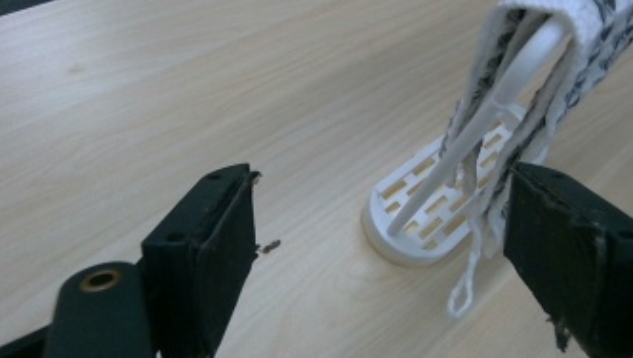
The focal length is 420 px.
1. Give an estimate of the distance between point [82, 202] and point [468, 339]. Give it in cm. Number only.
26.2
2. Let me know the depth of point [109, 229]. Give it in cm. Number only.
27.3
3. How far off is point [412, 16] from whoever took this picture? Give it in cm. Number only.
40.0
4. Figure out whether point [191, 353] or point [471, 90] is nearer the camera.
point [191, 353]
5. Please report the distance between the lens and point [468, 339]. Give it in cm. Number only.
25.7
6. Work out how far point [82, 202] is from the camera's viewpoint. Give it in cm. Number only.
28.1
